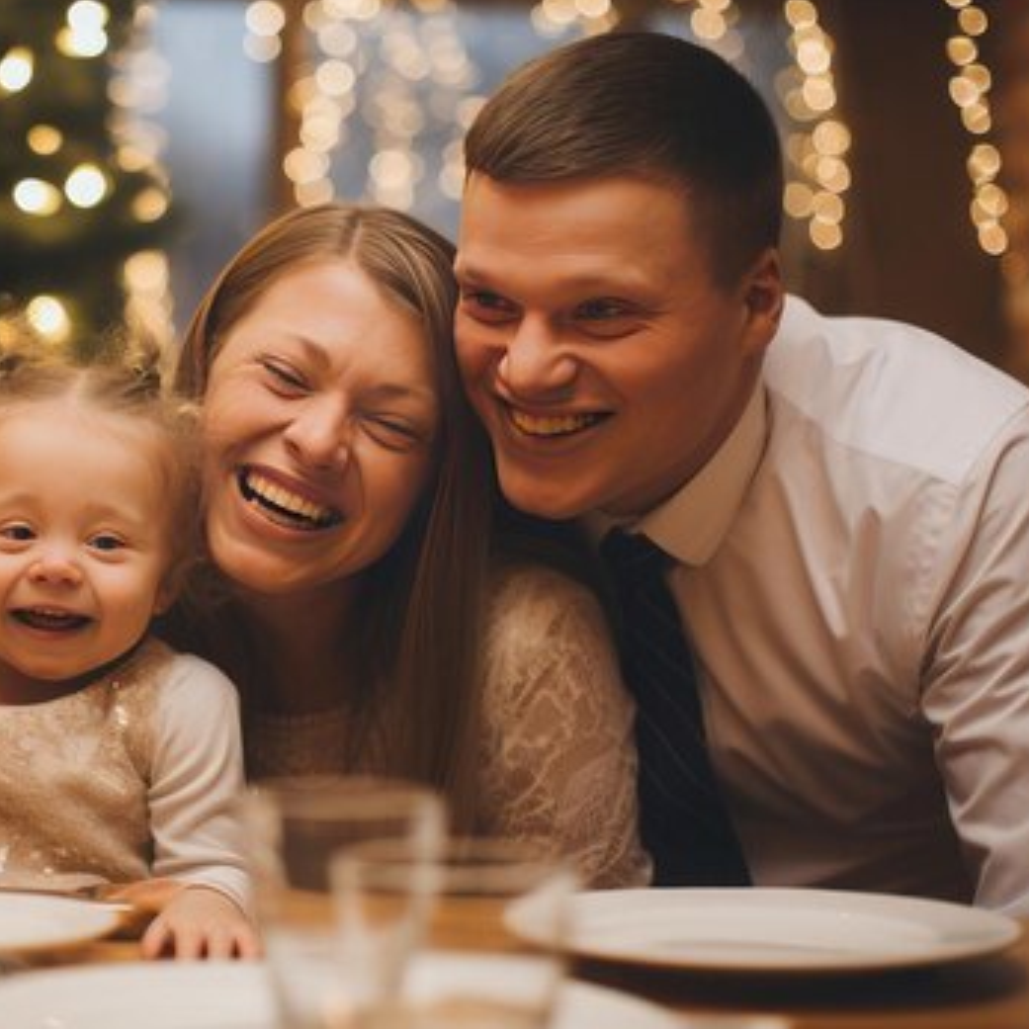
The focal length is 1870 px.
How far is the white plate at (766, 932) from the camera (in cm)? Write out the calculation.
Edges: (567, 932), (1019, 932)
Actual size ≈ 29.6 cm
Apparent size = 1019 − 567 = 452 px
Depth = focal length × actual size ÷ apparent size = 1870 × 29.6 ÷ 452 = 122.5 cm
